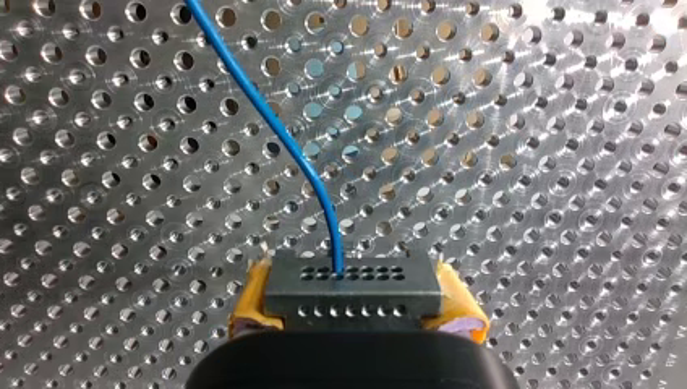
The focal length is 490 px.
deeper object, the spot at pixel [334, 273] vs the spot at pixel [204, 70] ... The spot at pixel [204, 70].
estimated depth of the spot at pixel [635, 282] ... 27.9 centimeters.
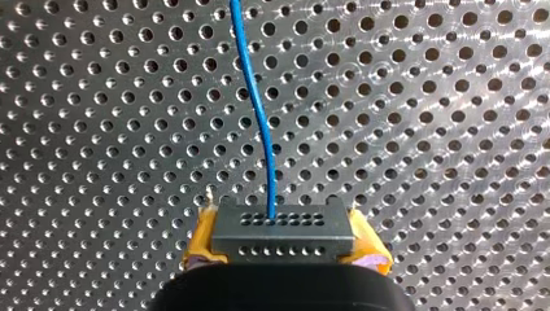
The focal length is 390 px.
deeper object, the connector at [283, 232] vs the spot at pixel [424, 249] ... The spot at pixel [424, 249].
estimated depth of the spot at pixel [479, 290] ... 30.4 centimeters.
